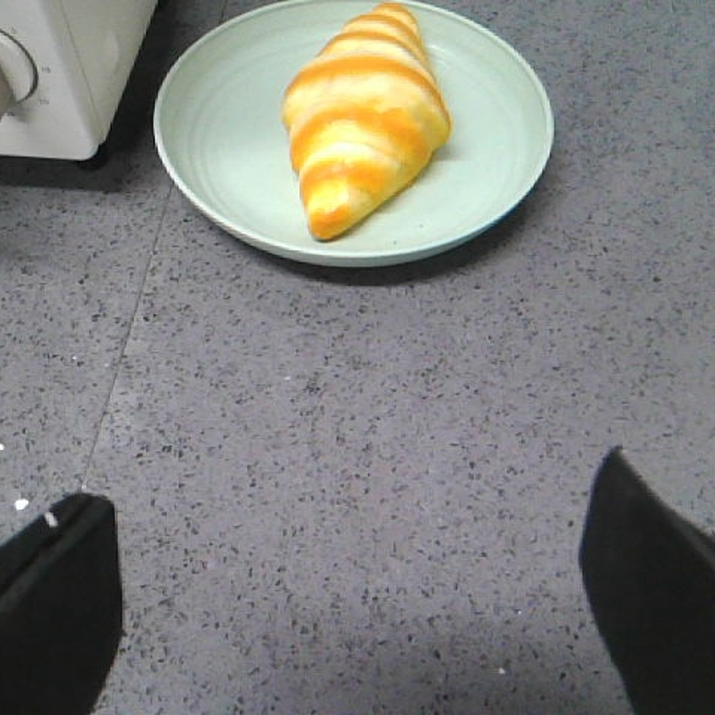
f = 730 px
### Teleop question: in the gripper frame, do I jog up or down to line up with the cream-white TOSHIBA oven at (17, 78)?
In the tool frame, the vertical direction toward the cream-white TOSHIBA oven at (17, 78) is up.

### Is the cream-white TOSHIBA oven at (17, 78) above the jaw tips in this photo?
Yes.

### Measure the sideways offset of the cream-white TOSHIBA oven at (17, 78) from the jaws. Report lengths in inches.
For the cream-white TOSHIBA oven at (17, 78): 5.3 in left.

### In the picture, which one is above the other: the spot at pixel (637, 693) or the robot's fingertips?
In the picture, the robot's fingertips are above the spot at pixel (637, 693).

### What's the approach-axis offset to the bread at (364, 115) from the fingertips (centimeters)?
Close to 25.6 cm.

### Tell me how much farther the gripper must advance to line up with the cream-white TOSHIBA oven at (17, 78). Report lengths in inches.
Approx. 8.8 in.

